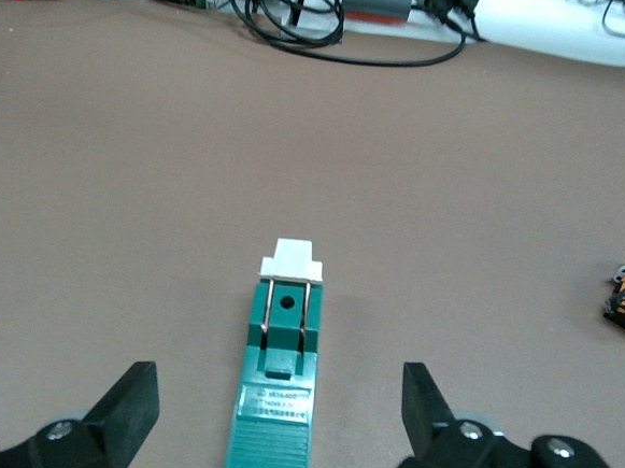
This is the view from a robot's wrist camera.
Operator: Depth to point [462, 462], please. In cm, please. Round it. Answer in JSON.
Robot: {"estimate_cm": 9}
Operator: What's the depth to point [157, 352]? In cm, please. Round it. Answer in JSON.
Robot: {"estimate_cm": 27}
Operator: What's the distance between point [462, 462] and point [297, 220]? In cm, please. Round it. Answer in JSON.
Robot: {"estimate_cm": 26}
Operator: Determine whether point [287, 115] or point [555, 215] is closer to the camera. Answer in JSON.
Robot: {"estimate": "point [555, 215]"}
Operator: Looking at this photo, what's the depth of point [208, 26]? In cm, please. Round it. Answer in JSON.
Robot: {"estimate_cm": 52}
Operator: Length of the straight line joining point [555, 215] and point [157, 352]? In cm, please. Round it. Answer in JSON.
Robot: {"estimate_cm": 35}
